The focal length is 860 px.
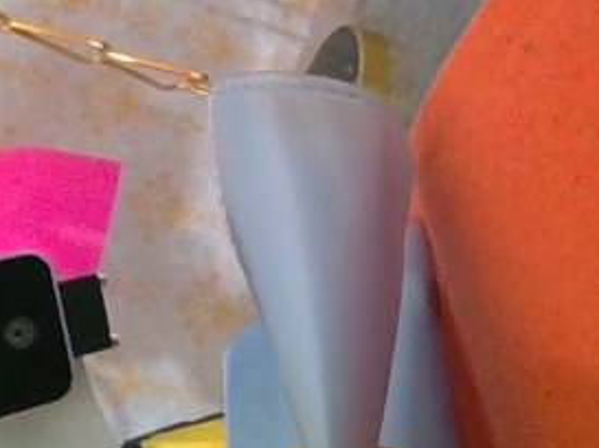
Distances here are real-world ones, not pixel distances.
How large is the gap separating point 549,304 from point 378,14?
551 millimetres

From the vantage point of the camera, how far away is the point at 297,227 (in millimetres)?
78

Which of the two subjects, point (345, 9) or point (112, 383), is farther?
point (345, 9)

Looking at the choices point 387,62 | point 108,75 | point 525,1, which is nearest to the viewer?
point 525,1

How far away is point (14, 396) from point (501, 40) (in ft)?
0.605

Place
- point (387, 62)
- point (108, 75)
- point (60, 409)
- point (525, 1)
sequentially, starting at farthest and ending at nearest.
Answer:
point (108, 75) → point (387, 62) → point (60, 409) → point (525, 1)

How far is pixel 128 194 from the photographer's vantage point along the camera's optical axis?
701mm

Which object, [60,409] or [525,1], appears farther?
[60,409]

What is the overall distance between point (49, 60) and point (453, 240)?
63.2cm

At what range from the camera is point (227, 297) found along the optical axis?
72.7cm

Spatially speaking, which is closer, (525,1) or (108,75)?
(525,1)

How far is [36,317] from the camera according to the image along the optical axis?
24.0 cm

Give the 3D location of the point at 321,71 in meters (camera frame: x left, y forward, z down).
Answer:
(-0.017, 0.641, -0.115)

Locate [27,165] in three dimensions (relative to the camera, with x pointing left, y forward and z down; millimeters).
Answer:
(171, 552, -37)

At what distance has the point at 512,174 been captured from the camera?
89mm

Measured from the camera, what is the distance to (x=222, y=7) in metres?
0.726

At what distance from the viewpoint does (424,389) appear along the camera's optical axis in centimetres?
10.0

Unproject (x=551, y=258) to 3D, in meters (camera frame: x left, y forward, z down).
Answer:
(-0.025, 0.084, 0.003)

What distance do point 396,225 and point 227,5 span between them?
2.210ft

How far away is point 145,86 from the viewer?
2.313ft

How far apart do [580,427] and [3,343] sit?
0.187m

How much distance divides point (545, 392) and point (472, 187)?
0.95 inches

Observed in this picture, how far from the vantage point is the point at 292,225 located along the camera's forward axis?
78mm
